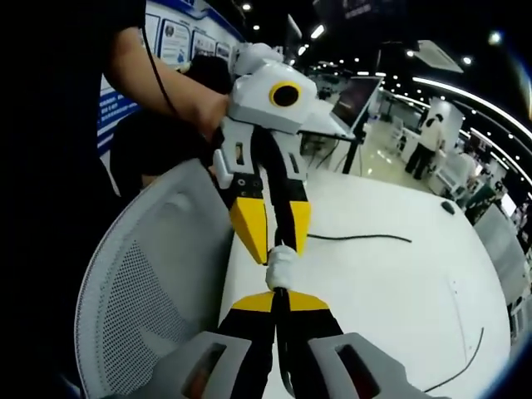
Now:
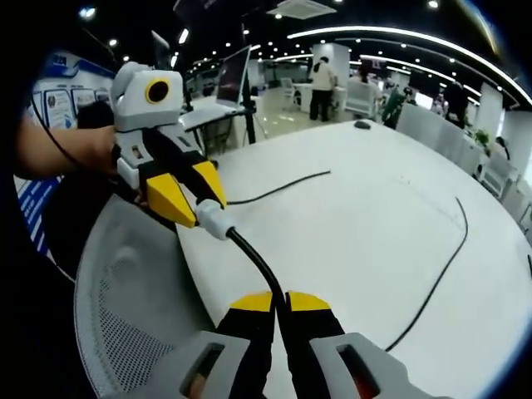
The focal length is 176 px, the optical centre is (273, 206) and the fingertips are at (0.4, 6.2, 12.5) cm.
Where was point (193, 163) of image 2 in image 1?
[292, 198]
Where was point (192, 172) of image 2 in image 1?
[286, 207]
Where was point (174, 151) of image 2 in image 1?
[279, 173]
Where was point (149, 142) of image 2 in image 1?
[256, 147]
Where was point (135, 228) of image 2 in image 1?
[200, 199]
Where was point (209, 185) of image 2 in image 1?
[295, 231]
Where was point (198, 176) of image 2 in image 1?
[289, 215]
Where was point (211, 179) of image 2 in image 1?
[300, 224]
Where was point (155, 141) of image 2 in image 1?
[263, 149]
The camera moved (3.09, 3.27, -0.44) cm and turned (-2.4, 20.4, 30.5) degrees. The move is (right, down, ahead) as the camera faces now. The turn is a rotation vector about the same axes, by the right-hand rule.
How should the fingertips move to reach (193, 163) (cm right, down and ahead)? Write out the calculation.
In image 1: (292, 198)
Lens distortion: too large to triangulate
Depth by eye ≈ 14.1 cm
Right of the camera ≈ -7.1 cm
Down from the camera ≈ -3.8 cm
Offset = (right, down, depth) - fingertips = (-7.1, -3.8, 14.1) - (0.4, 6.2, 12.5) = (-7.5, -10.0, 1.6) cm
Is that point where the fingertips would close? no
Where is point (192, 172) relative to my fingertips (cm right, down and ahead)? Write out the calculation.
In image 1: (286, 207)
Lens distortion: too large to triangulate
Depth by eye ≈ 14.1 cm
Right of the camera ≈ -7.1 cm
Down from the camera ≈ -3.0 cm
Offset = (right, down, depth) - fingertips = (-7.1, -3.0, 14.1) - (0.4, 6.2, 12.5) = (-7.5, -9.2, 1.6) cm
Is that point where the fingertips would close? no
